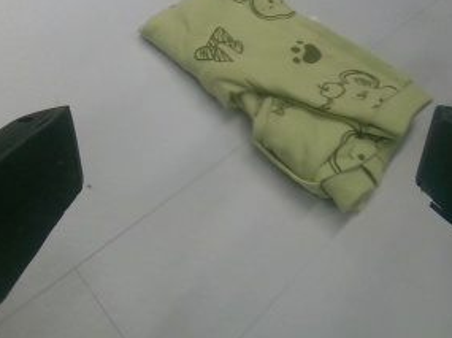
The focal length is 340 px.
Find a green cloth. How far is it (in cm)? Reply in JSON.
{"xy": [330, 105], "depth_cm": 24.4}
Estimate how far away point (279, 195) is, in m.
0.24
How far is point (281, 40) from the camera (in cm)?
29.7
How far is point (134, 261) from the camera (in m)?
0.21
